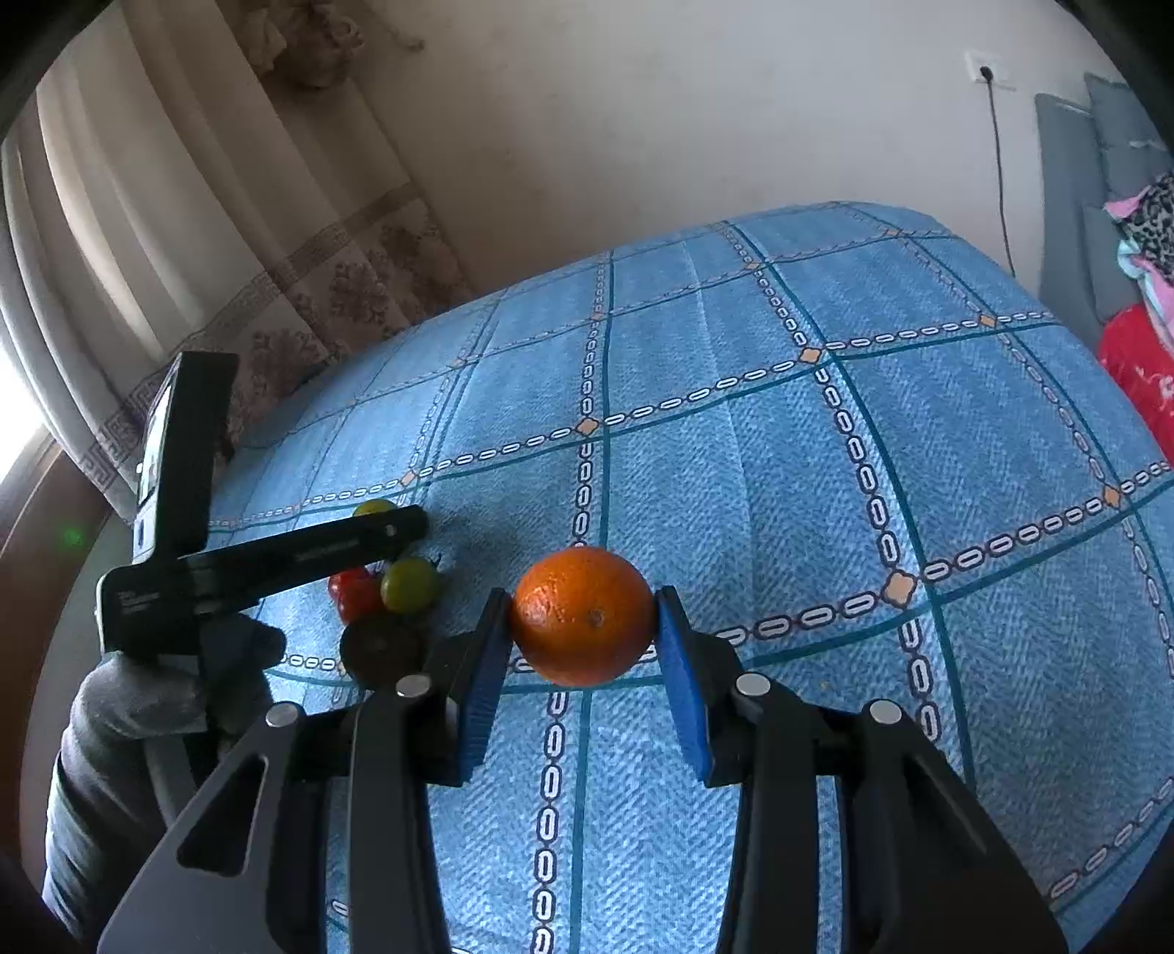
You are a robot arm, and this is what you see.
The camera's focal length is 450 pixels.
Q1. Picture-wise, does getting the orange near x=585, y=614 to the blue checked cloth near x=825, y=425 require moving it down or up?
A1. up

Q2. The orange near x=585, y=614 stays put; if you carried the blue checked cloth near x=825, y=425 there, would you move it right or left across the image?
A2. left

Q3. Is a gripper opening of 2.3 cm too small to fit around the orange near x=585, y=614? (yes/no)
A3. yes

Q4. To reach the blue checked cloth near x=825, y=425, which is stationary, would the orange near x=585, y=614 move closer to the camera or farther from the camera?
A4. farther

